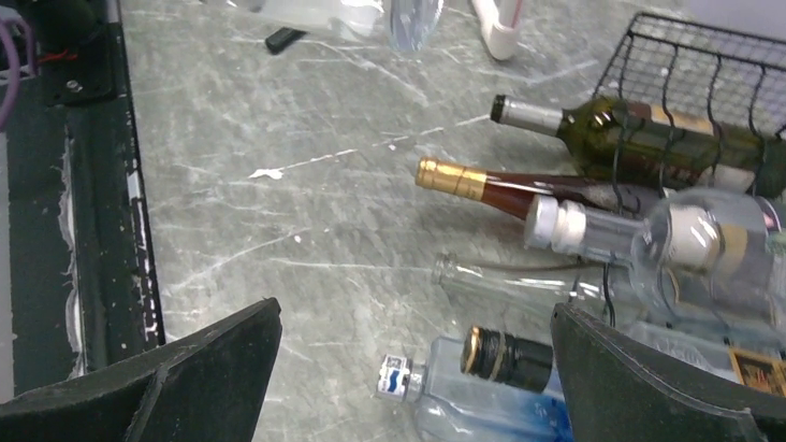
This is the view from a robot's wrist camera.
Operator: Which way must the camera pan, left or right, for the silver cap at x=543, y=207 to arrive at the middle of the frame?
Robot: right
Operator: In a left-right flipped copy of this image, is the gripper to the left or right of the silver cap at x=543, y=207?
Robot: right
